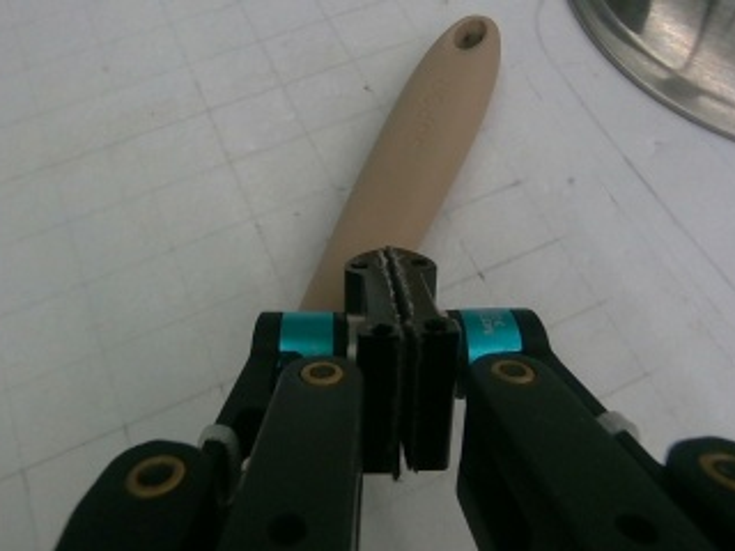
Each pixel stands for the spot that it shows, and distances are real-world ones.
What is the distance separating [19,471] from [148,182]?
3.08 inches

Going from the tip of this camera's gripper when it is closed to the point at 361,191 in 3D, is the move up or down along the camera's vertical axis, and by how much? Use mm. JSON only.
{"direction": "up", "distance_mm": 26}

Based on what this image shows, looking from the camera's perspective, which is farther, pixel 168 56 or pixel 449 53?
pixel 168 56

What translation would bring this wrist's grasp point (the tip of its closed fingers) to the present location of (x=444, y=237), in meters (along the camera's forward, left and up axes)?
(0.022, -0.019, 0.016)

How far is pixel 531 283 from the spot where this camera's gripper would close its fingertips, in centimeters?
4.5

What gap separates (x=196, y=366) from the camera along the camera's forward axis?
11.8cm

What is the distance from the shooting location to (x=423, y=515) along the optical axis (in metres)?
0.11

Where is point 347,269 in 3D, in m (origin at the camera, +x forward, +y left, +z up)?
(0.092, 0.004, 0.001)

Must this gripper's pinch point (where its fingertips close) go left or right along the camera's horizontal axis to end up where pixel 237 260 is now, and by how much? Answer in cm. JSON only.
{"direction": "left", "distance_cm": 3.5}

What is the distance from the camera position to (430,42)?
0.525 ft

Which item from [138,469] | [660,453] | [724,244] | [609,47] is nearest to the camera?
[138,469]

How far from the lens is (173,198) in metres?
0.14

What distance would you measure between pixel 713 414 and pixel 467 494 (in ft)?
0.27

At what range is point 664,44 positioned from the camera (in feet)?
0.52

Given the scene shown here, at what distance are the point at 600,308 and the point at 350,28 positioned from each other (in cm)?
11.3

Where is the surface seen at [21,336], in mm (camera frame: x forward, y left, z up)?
(118, 86, -15)

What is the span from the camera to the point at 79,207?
0.13 m

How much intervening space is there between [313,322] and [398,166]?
0.05m

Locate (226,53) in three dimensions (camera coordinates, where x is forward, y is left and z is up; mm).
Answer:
(154, 45, 70)

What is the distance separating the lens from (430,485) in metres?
0.11

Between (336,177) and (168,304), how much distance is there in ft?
0.18

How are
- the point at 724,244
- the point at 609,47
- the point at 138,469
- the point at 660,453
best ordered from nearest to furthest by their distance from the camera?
1. the point at 138,469
2. the point at 660,453
3. the point at 724,244
4. the point at 609,47

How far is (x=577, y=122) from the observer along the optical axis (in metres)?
0.15

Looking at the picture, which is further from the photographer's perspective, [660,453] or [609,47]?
[609,47]

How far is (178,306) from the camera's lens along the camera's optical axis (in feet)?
0.41

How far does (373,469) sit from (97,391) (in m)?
0.08
